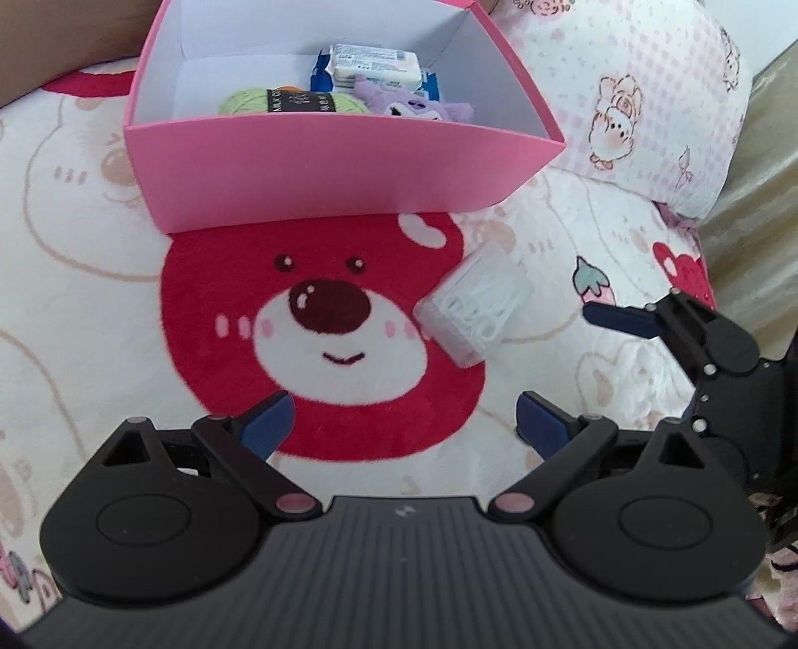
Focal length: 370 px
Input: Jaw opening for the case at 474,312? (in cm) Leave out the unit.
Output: 6
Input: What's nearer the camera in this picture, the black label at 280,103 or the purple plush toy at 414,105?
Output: black label
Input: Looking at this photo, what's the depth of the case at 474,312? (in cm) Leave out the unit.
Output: 26
